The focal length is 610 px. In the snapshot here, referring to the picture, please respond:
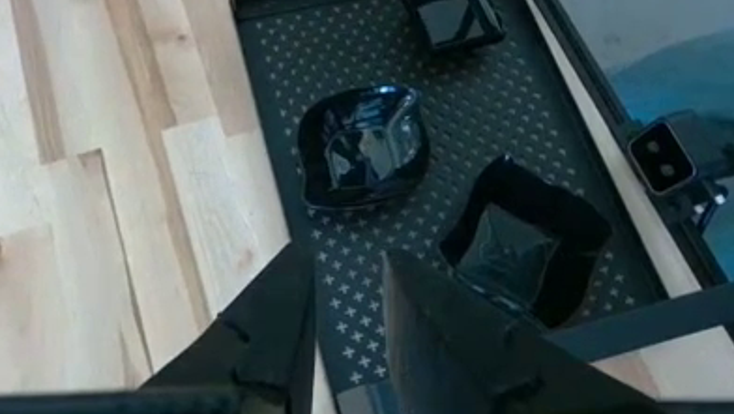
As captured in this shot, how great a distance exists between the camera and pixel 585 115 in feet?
1.555

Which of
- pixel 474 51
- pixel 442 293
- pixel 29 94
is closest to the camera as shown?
pixel 442 293

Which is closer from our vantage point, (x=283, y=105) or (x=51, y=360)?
(x=51, y=360)

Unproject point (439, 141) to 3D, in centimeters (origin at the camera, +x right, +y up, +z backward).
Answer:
(5.1, 4.9, -45.1)

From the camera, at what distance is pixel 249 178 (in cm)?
42.3

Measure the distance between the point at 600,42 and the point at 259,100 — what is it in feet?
3.984

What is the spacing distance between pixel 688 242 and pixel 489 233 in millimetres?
142

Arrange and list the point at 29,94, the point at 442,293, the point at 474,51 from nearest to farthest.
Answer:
the point at 442,293
the point at 29,94
the point at 474,51

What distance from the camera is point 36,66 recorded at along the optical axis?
42.8cm

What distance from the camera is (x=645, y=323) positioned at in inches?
10.34

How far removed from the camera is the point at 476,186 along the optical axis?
1.372ft

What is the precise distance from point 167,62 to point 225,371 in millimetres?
424

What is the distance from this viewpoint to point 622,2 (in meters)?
1.491

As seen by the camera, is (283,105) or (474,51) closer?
(283,105)

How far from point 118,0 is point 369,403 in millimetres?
355

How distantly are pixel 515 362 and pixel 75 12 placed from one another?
1.585 feet

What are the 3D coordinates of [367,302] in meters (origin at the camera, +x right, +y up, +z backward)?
(-0.001, -0.062, -0.405)

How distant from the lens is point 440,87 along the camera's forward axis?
46.6 centimetres

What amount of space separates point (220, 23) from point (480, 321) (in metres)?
0.434

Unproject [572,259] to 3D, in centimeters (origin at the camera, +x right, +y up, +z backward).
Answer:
(13.2, -3.3, -41.4)

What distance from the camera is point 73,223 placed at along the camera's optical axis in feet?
1.296

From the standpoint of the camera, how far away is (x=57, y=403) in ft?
0.115

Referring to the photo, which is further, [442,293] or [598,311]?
[598,311]
